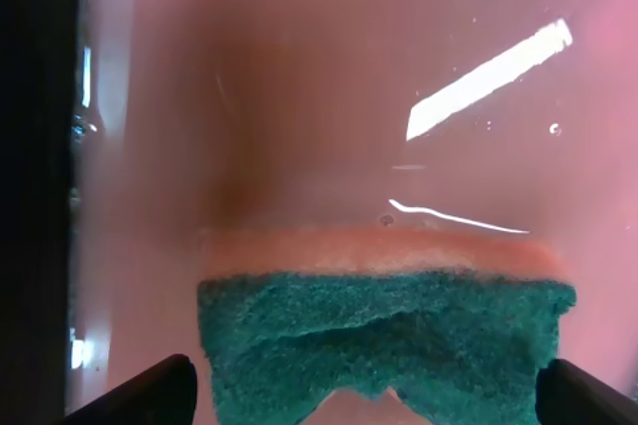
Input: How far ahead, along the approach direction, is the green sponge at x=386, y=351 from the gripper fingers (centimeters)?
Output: 0.7
